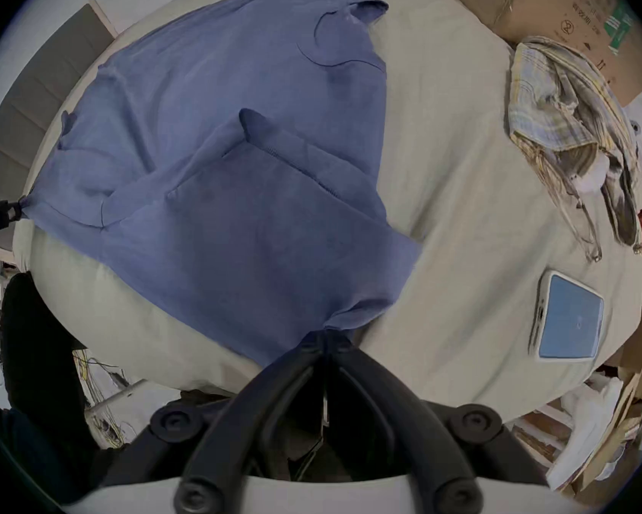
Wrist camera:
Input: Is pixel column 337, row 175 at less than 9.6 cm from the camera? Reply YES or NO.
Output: NO.
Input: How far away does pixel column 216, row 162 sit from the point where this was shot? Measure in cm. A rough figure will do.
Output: The depth is 13 cm.
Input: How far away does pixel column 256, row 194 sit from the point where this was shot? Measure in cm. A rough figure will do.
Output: Maybe 13 cm.
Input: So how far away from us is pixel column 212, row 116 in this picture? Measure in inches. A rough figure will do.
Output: 5 in or so.
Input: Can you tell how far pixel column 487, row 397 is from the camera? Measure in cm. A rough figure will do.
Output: Estimated at 10 cm.
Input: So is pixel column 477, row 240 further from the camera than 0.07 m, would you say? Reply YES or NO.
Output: YES.
